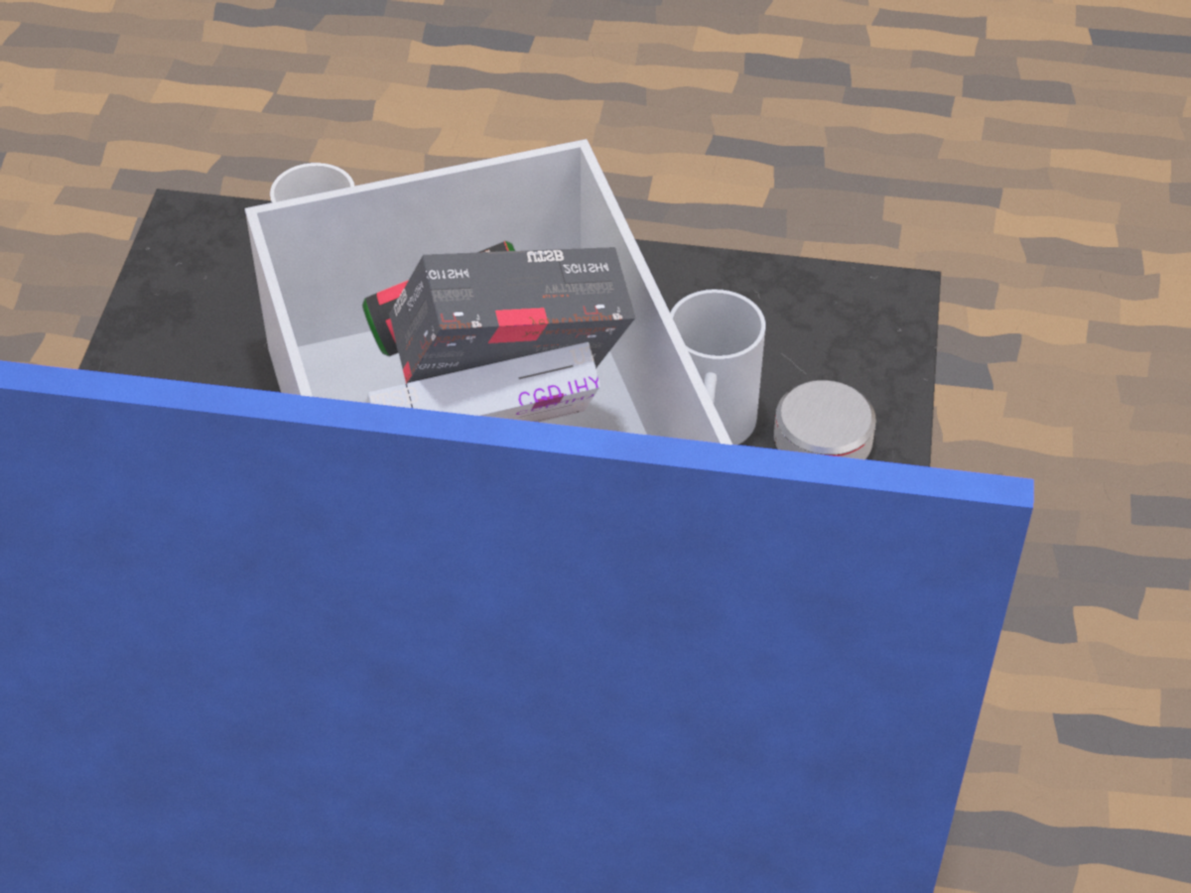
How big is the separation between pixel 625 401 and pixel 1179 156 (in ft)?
4.987

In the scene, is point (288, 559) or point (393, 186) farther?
point (393, 186)

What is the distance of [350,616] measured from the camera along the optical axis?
4.103ft

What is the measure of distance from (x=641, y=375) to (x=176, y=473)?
0.643 m

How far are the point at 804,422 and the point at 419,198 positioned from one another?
381 millimetres

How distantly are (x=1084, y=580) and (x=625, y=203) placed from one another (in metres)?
0.875

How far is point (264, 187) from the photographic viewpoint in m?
2.959

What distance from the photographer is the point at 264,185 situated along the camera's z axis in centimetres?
296.2

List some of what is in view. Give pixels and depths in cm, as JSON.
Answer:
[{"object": "box", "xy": [507, 388], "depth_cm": 161.8}]

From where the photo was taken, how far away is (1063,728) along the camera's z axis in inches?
92.63

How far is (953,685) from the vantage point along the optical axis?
121.1cm

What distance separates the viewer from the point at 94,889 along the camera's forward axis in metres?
1.575

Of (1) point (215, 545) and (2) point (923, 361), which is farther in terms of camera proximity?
(2) point (923, 361)

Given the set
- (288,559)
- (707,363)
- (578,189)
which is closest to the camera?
(288,559)

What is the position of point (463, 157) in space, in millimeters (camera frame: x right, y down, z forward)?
(-194, -425, 3004)

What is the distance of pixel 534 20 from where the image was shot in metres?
3.219

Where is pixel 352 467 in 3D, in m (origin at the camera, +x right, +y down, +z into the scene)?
(-0.135, 0.012, 1.142)

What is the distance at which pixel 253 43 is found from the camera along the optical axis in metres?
3.178
